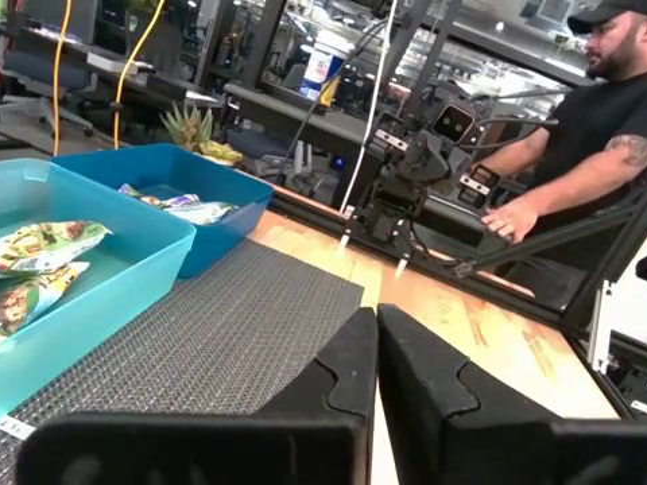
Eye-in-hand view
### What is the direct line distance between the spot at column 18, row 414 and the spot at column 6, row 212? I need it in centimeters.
24

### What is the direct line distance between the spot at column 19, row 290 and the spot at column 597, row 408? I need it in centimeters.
63

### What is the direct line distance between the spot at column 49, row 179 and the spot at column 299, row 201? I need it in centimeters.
47

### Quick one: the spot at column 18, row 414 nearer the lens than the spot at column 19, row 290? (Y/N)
Y

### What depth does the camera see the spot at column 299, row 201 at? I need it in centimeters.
84

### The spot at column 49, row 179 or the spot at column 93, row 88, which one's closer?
spot at column 49, row 179

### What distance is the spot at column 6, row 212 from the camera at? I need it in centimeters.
41

